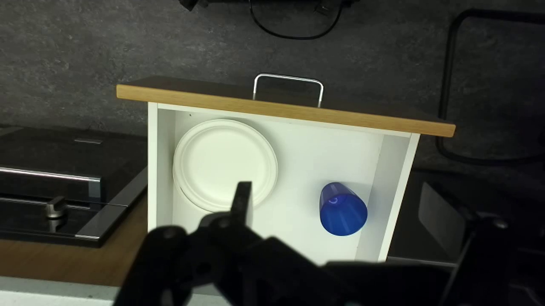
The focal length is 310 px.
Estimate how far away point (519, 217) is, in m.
0.937
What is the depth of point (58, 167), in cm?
75.7
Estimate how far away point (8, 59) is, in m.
1.195
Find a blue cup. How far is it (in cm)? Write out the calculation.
Location: (343, 213)
Edge pixels: (324, 228), (355, 193)
Size in pixels = sqrt((355 - 324)^2 + (228 - 193)^2) = 47 px
Actual size ≈ 7.7 cm
Distance from the camera = focal length * actual size / size in pixels = 310 * 7.7 / 47 = 50.8 cm
